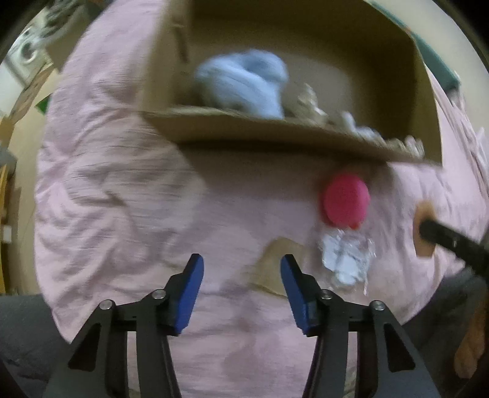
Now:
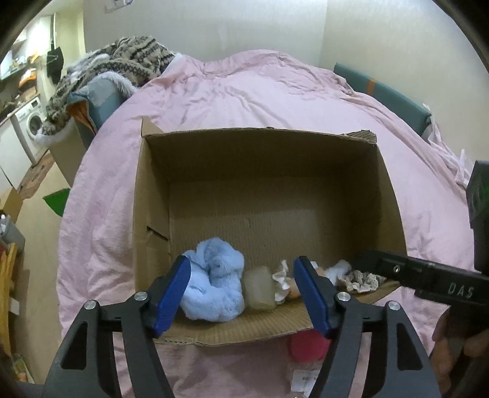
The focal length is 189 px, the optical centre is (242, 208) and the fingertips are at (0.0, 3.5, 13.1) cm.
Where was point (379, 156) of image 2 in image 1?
[415, 50]
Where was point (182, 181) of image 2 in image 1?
[211, 18]
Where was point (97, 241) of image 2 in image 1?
[95, 84]
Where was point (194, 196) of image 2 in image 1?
[224, 31]
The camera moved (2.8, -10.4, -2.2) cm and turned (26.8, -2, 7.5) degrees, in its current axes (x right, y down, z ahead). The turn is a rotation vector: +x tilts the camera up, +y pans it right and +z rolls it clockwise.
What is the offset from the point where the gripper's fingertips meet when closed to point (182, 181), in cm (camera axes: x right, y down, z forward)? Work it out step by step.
Same point in image 1: (211, 18)
Lens distortion: too large to triangulate
Depth by eye ~ 25.3 cm
Right of the camera ~ -8.4 cm
Down from the camera ~ -3.7 cm
Offset = (right, down, depth) - fingertips = (-8.4, -3.7, 25.3) - (0.0, 3.5, 13.1) = (-8.4, -7.2, 12.2) cm
Would the fingertips close on that exact spot? no
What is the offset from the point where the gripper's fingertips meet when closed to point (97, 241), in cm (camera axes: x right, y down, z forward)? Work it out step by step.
Same point in image 1: (95, 84)
Lens distortion: too large to triangulate
Depth by eye ~ 23.1 cm
Right of the camera ~ -23.1 cm
Down from the camera ~ 5.2 cm
Offset = (right, down, depth) - fingertips = (-23.1, 5.2, 23.1) - (0.0, 3.5, 13.1) = (-23.1, 1.7, 10.0) cm
Would the fingertips close on that exact spot? no
